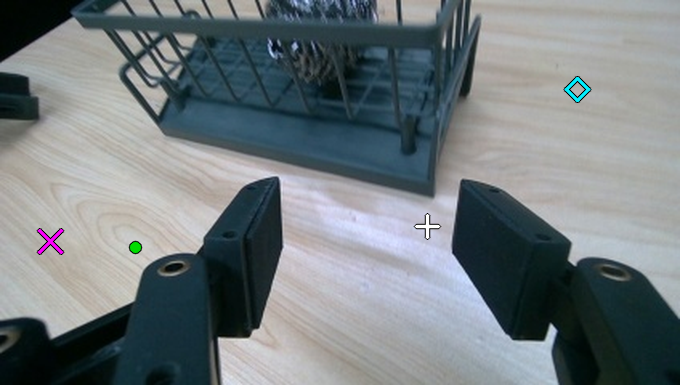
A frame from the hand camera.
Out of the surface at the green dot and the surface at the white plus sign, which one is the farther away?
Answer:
surface at the green dot
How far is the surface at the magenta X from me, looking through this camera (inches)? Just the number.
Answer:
9.8
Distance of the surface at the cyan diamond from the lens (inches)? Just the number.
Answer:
9.1
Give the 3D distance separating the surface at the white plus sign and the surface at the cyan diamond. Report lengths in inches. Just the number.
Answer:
5.8
